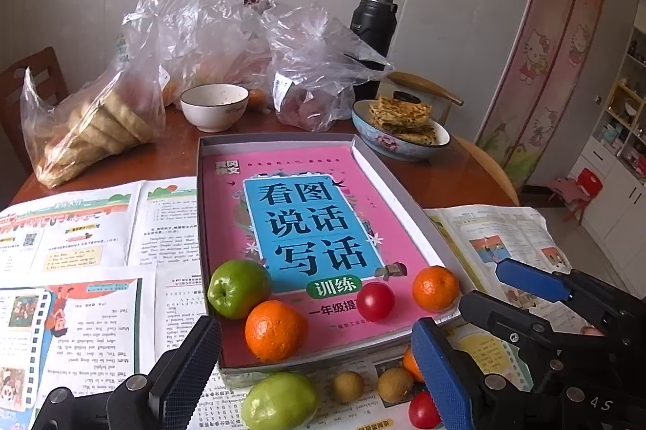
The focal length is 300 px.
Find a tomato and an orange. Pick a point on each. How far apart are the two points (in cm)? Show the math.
Tomato: at (375, 300), depth ≈ 22.8 cm
Orange: at (275, 328), depth ≈ 18.2 cm
Gap across the image ≈ 7.2 cm
Depth gap = 22.8 - 18.2 = 4.6 cm
Distance = √(gap across the image² + depth gap²) = √(7.2² + 4.6²) = 8.5 cm
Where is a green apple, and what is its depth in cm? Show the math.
Position in the image: (240, 284)
Edges: (220, 265), (254, 305)
Size in pixels = √((254 - 220)² + (305 - 265)²) = 52 px
True size ≈ 3.7 cm
Distance = focal length × true size / size in pixels = 300 × 3.7 / 52 = 21.3 cm
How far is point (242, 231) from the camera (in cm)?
29.0
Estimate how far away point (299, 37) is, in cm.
41.6
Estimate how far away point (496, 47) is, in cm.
114.4
